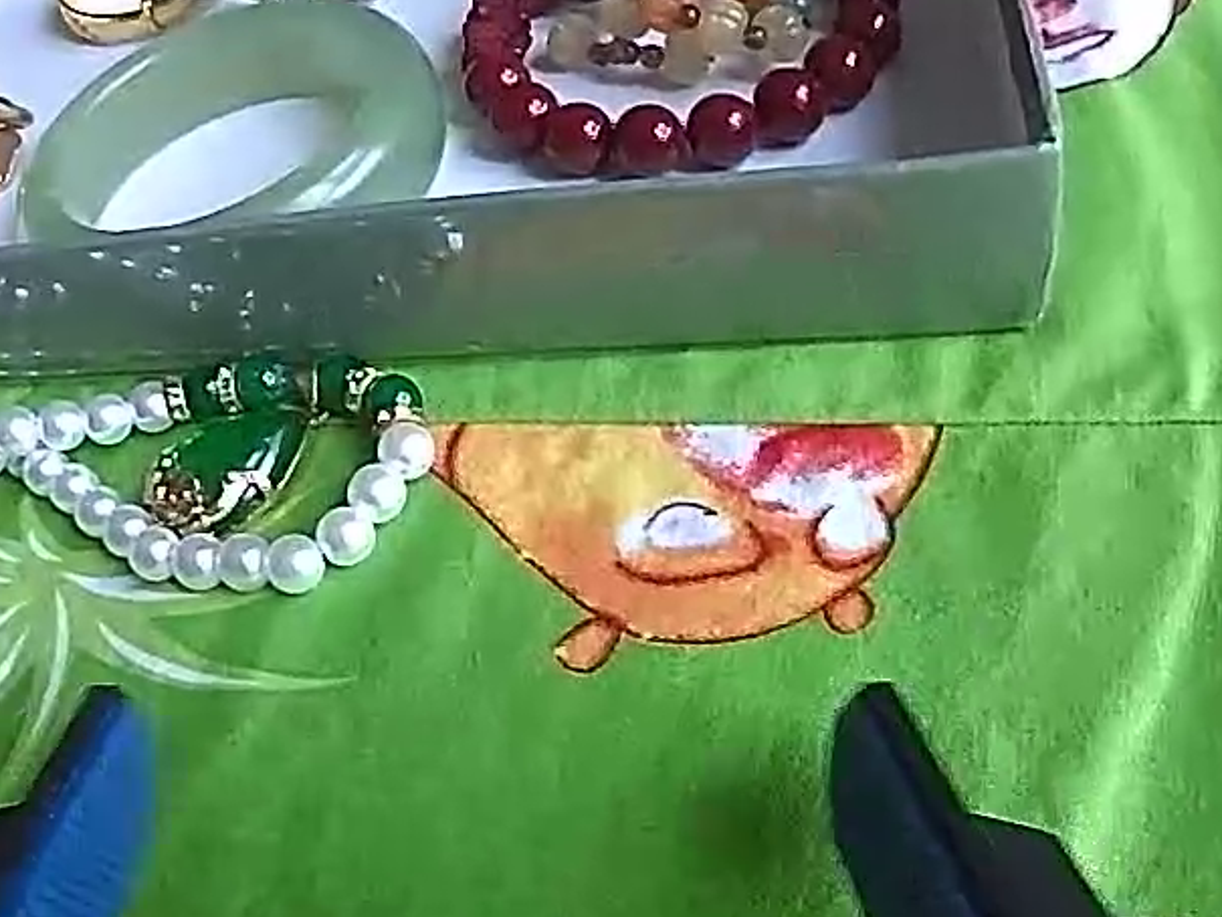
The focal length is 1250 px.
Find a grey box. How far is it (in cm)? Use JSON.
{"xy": [922, 239], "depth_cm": 14.8}
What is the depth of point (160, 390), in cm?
18.2
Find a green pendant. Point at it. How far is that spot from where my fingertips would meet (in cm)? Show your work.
Where the fingertips would meet: pixel (501, 746), depth ~ 12.9 cm
Green pendant: pixel (227, 465), depth ~ 17.3 cm
Ahead = object depth - fingertip depth = 17.3 - 12.9 = 4.4 cm
Right of the fingertips ~ -3.8 cm
Down from the fingertips ~ -2.8 cm
Distance = sqrt(ahead**2 + right**2 + down**2) = sqrt(4.4**2 + (-3.8)**2 + (-2.8)**2) = 6.5 cm
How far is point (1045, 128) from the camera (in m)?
0.141
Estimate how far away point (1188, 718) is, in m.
0.117
